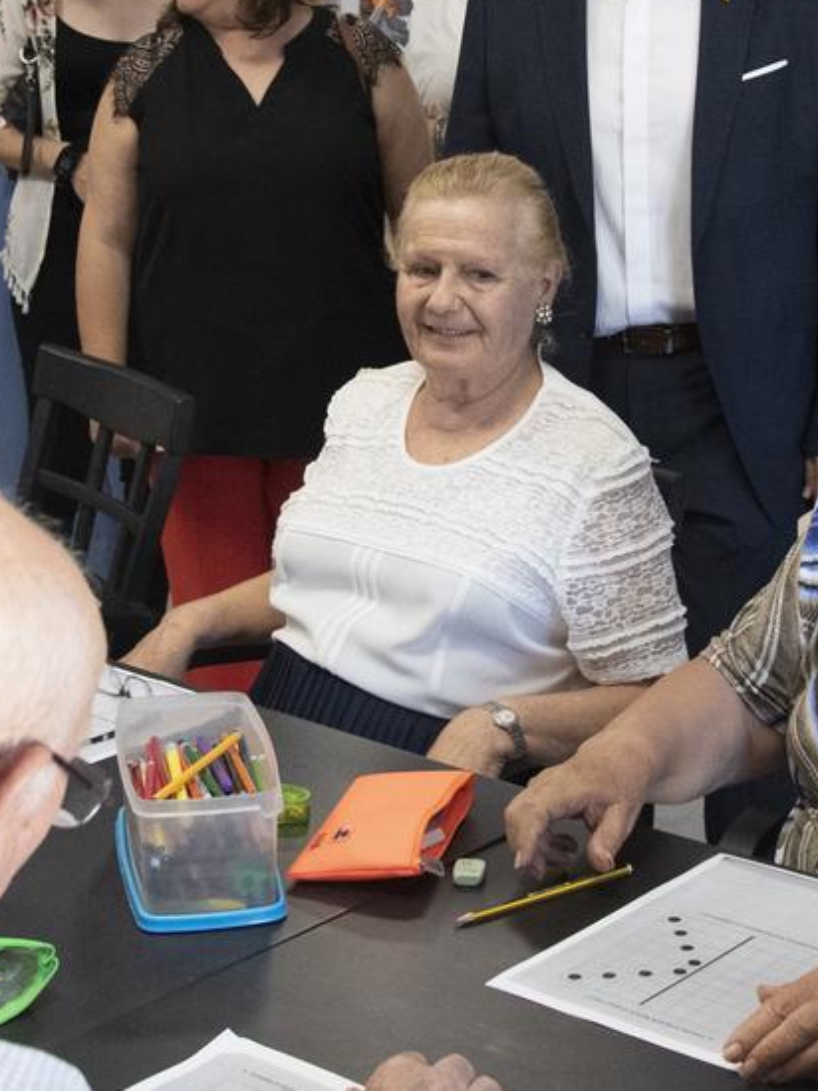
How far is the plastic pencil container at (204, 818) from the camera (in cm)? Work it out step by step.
Opposite edges: (201, 693), (201, 932)
Real size across the view ≈ 19.4 cm
Size in pixels = 932 − 693 = 239 px
Focal length ≈ 2180 px
Depth = focal length × real size / size in pixels = 2180 × 19.4 / 239 = 177.0 cm
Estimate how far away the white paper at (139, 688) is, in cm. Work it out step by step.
Opposite edges: (123, 666), (93, 762)
Real size across the view ≈ 10.5 cm
Size in pixels = √((123 − 93)² + (762 − 666)²) = 101 px
Depth = focal length × real size / size in pixels = 2180 × 10.5 / 101 = 226.6 cm
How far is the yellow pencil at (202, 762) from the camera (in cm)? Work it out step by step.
Opposite edges: (159, 799), (237, 733)
Real size across the view ≈ 8.6 cm
Size in pixels = √((237 − 159)² + (799 − 733)²) = 102 px
Depth = focal length × real size / size in pixels = 2180 × 8.6 / 102 = 183.8 cm
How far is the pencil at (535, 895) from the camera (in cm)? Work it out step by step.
Opposite edges: (456, 923), (634, 867)
Real size across the view ≈ 15.3 cm
Size in pixels = √((634 − 456)² + (923 − 867)²) = 187 px
Depth = focal length × real size / size in pixels = 2180 × 15.3 / 187 = 178.4 cm
